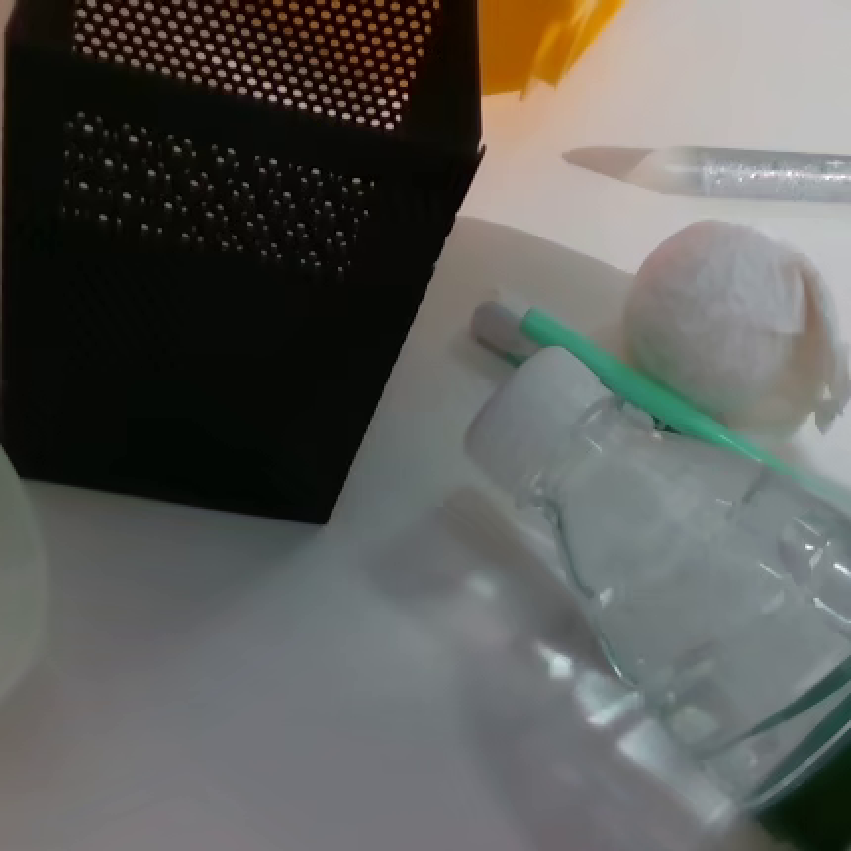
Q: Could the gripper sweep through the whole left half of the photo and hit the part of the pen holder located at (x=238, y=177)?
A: yes
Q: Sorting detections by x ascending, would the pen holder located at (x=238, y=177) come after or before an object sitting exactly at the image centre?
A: before
